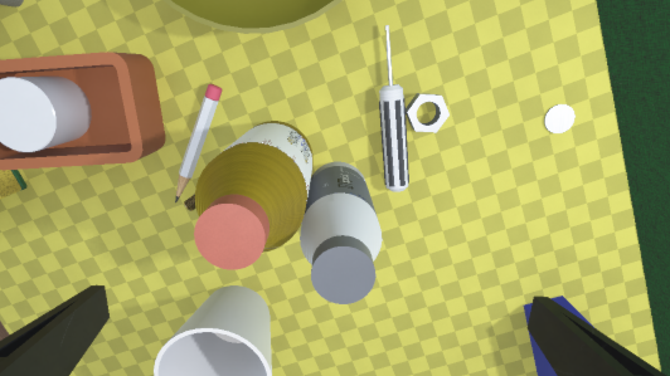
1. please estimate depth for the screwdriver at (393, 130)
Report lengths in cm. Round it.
About 30 cm
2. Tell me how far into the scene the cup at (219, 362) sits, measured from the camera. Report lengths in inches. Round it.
About 14 in
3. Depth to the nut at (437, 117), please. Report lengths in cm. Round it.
About 31 cm
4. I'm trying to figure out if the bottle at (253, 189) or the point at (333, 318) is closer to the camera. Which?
The bottle at (253, 189)
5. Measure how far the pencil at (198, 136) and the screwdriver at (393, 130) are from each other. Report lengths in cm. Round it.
About 14 cm
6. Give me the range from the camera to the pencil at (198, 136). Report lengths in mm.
About 310 mm
